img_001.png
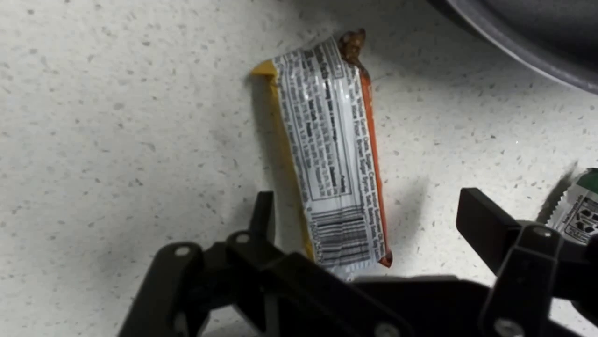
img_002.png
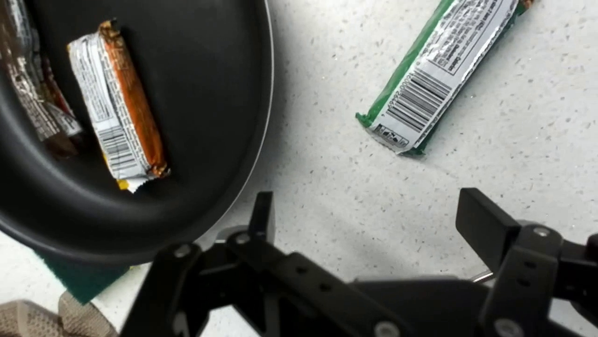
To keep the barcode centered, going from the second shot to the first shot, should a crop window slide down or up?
Down.
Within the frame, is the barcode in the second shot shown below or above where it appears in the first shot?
Above.
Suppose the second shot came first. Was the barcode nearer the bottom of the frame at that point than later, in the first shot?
No.
